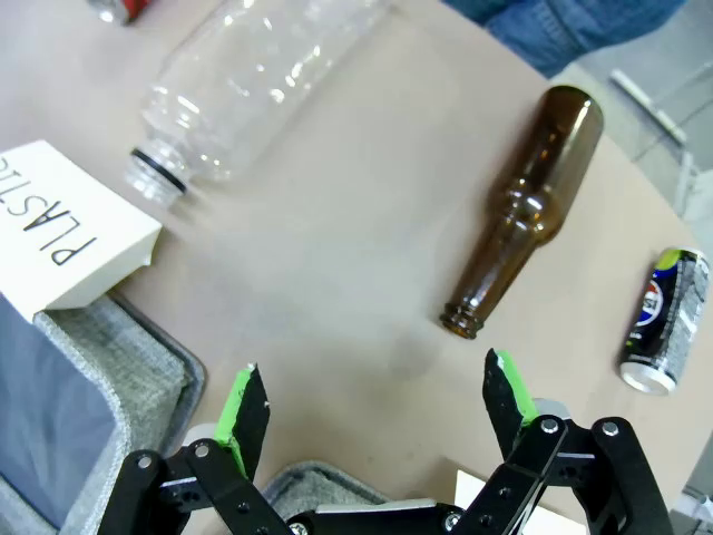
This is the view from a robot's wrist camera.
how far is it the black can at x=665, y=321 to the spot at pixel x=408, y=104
~25 cm.
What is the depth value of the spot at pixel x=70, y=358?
~14 cm.
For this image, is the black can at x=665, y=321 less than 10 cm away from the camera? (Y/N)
N.
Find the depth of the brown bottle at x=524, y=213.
~23 cm.
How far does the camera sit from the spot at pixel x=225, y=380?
~24 cm.
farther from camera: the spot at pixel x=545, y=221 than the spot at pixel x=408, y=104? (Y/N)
N.
